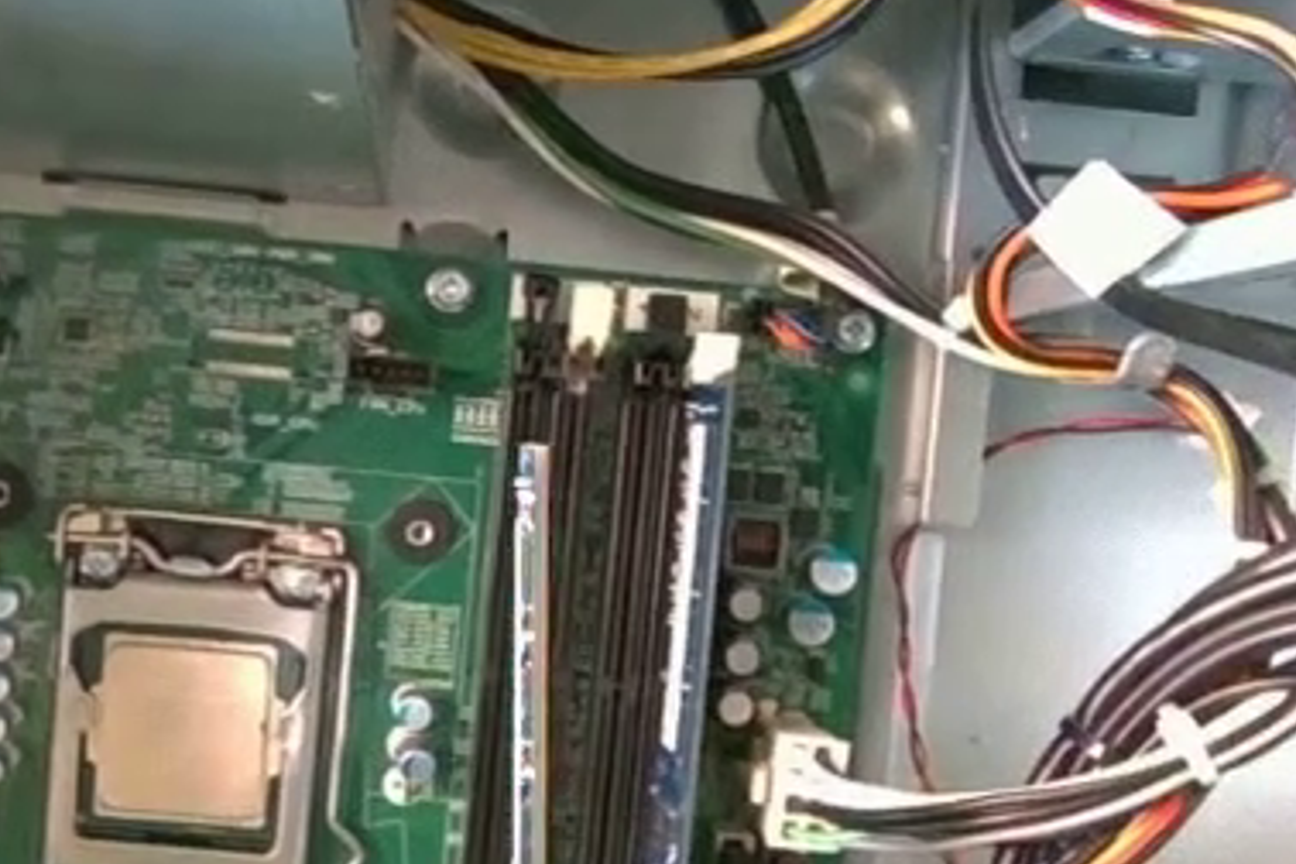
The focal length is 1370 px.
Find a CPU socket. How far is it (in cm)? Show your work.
Pixel: (204, 646)
Edges: (56, 710), (344, 726)
Span in the image = √((344 - 56)² + (726 - 710)²) = 288 px
Real span ≈ 5.0 cm
Distance from the camera = focal length · real span / span in the image = 1370 · 5.0 / 288 = 23.8 cm
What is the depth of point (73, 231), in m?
0.242
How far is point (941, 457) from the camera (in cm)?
25.1
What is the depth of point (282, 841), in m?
0.240
